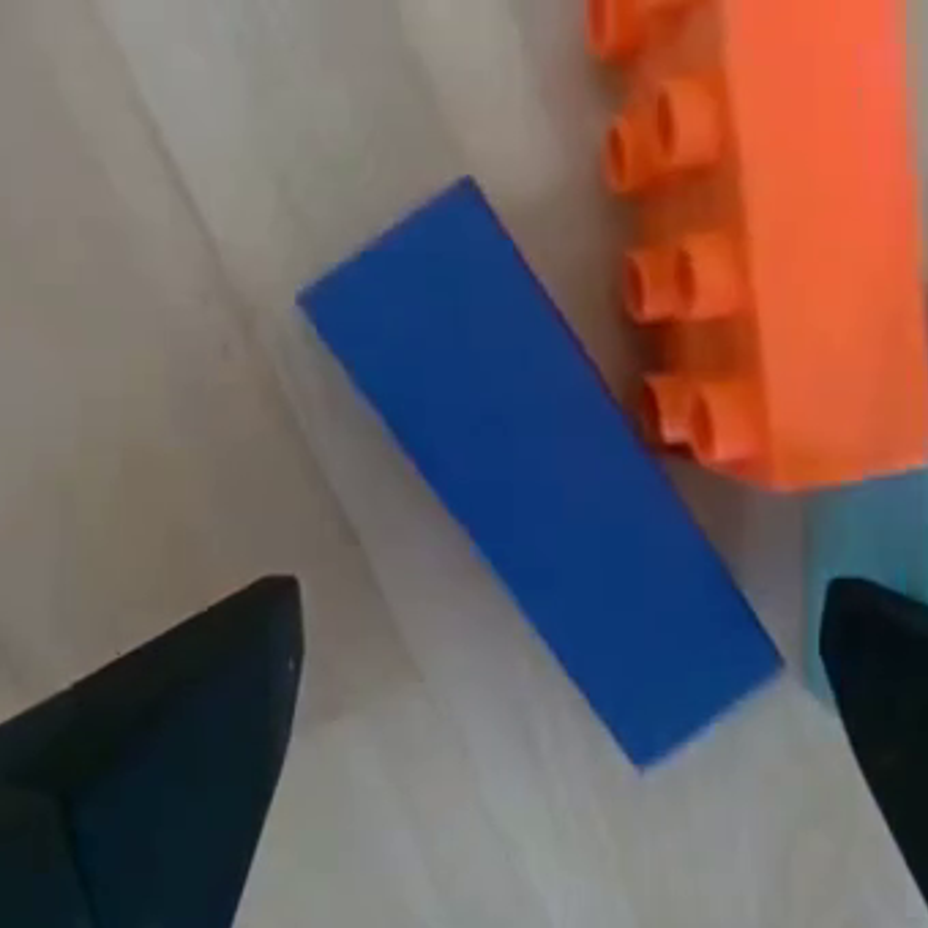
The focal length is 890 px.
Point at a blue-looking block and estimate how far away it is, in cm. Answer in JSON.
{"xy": [443, 326], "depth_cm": 10.1}
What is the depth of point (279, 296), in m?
0.112
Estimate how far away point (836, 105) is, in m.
0.091
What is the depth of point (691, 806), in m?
0.133
